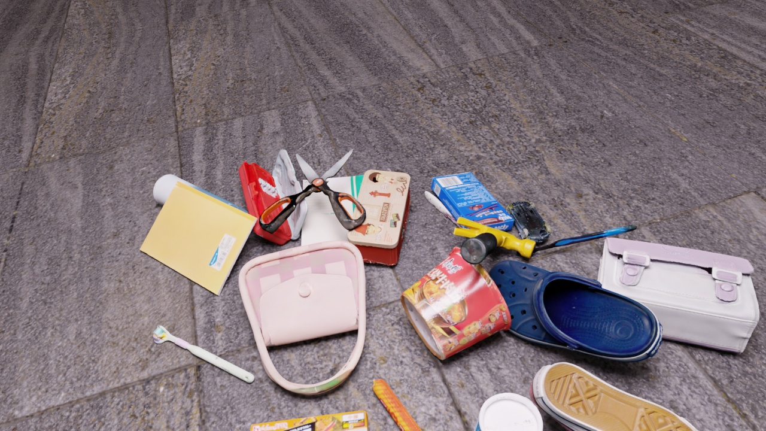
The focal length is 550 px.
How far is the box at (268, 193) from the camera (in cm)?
102.3
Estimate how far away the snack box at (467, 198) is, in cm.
99.7
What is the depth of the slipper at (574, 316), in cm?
74.9
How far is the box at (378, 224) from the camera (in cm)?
95.9
